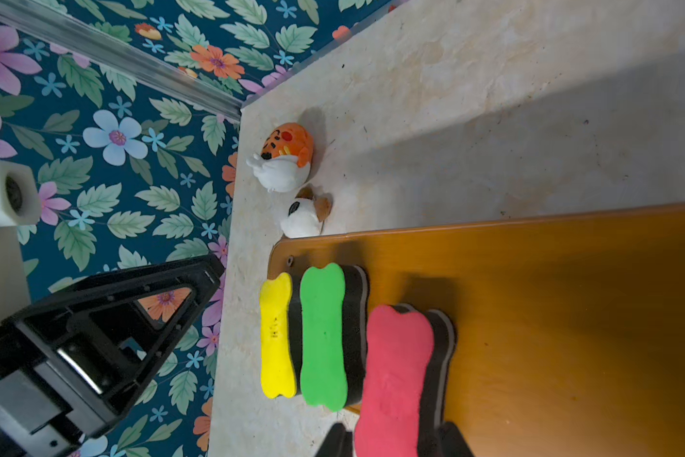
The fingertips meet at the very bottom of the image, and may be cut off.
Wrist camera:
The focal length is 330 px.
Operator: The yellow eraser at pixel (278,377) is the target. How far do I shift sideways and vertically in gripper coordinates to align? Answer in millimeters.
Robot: The in-plane displacement from the gripper axis to the yellow eraser at pixel (278,377) amounts to 64 mm left and 64 mm down.
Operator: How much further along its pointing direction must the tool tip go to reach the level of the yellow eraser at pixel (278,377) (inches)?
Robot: Counting only the direction the gripper points, the yellow eraser at pixel (278,377) is ahead of the jaw tips by 3.3 in.
